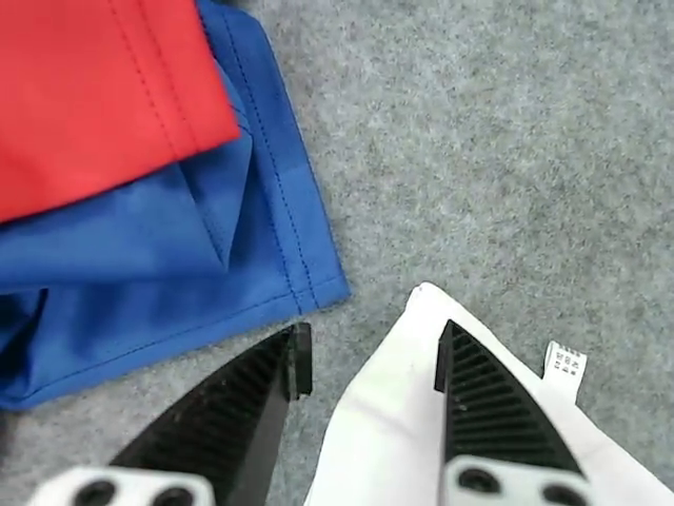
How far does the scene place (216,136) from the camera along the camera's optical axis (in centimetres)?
12.5

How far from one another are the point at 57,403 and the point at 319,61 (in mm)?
144

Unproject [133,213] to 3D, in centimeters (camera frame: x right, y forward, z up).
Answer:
(-5.0, 12.6, 0.9)

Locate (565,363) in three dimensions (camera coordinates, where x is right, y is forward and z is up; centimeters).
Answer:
(8.4, 16.9, -4.0)

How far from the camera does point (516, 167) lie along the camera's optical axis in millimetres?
174

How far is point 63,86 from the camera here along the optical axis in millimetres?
113

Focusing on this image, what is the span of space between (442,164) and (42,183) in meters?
0.124

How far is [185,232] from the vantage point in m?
0.131

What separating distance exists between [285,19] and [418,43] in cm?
4.8

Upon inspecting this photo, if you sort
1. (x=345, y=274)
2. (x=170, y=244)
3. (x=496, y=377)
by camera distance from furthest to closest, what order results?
1. (x=345, y=274)
2. (x=170, y=244)
3. (x=496, y=377)

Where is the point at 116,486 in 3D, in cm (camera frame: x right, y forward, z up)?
(-3.1, 7.2, -3.5)

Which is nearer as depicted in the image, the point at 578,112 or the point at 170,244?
the point at 170,244

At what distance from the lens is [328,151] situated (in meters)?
0.169

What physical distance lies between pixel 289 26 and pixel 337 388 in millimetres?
127

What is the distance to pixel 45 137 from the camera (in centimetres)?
11.4

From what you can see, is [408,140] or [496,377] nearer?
[496,377]

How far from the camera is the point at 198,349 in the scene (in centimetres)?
16.1

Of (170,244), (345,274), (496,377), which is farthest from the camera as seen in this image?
(345,274)

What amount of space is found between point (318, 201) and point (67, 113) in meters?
0.077

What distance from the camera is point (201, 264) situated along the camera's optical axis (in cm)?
13.3

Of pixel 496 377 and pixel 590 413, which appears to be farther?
pixel 590 413

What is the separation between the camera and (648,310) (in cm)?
17.4

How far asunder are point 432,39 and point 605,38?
0.218 feet
